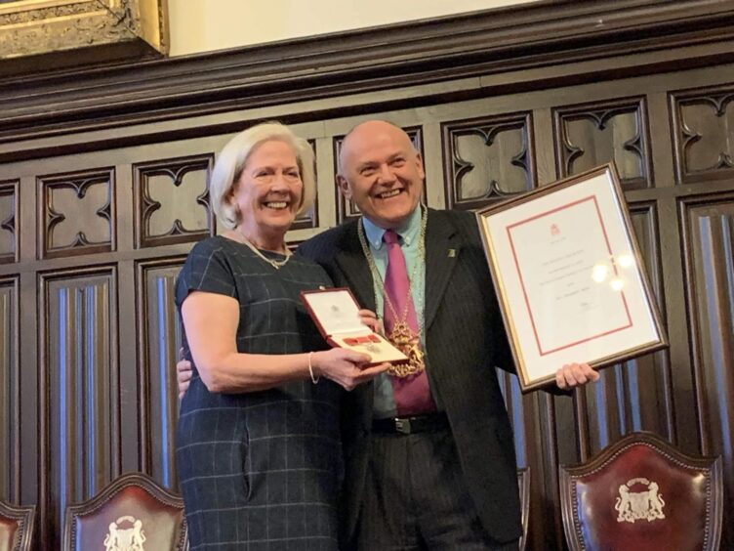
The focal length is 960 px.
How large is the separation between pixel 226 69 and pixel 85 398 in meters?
1.51

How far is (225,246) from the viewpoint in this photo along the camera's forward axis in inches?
89.2

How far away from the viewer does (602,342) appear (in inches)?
91.0

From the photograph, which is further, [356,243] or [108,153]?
[108,153]

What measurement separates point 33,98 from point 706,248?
286cm

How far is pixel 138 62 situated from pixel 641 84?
6.74ft

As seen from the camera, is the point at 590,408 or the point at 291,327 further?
the point at 590,408

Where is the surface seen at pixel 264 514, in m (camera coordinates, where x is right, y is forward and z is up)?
(-0.23, 2.12, -0.52)

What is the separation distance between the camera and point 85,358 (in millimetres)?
4117

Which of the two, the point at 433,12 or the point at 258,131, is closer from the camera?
the point at 258,131

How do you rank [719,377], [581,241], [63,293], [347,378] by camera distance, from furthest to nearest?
[63,293], [719,377], [581,241], [347,378]

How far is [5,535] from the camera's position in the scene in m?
3.67

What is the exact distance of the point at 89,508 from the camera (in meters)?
3.60

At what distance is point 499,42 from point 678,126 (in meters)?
0.76

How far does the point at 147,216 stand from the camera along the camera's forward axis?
4.18 m

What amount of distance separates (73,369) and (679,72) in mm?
2764

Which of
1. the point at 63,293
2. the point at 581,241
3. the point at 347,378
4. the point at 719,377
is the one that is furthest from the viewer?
the point at 63,293

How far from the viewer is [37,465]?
4.09 meters

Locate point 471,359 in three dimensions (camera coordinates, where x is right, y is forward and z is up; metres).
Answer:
(0.26, 2.39, -0.21)

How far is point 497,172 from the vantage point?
3.86 metres

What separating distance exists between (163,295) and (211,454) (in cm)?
205

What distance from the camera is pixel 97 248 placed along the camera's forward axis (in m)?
4.20

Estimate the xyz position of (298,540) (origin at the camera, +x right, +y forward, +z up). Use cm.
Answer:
(-15, 213, -59)
